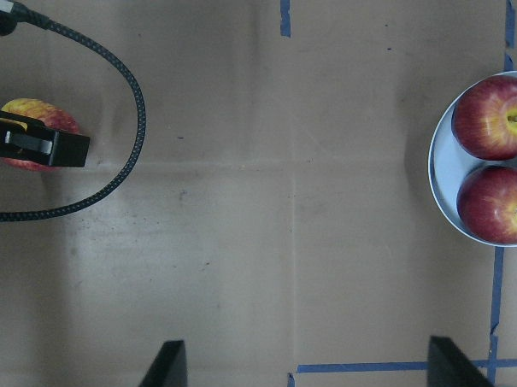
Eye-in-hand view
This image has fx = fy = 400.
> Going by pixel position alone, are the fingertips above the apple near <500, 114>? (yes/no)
no
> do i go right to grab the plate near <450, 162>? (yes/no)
yes
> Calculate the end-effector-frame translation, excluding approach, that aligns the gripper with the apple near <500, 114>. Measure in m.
0.191 m to the right and 0.117 m up
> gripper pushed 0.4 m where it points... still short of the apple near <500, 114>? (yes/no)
no
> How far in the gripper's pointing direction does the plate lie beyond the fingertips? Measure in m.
0.277 m
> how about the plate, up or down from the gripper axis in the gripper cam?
up
